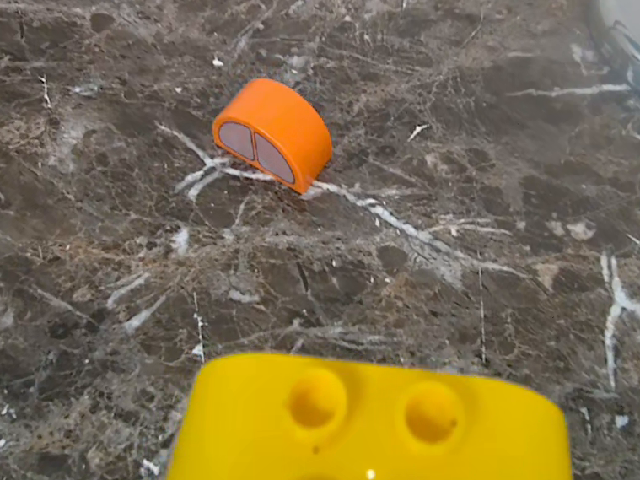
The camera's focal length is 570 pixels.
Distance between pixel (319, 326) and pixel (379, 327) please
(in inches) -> 1.2
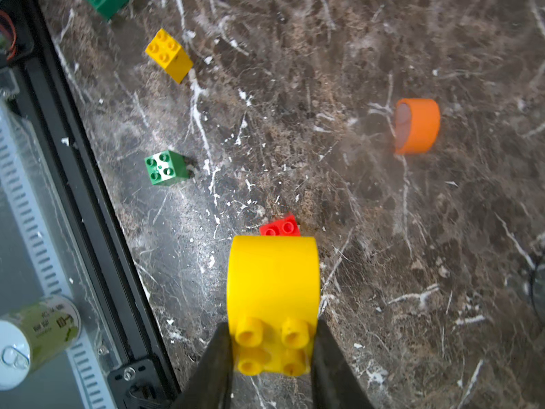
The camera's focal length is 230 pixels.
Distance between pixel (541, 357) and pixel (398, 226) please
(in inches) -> 9.9
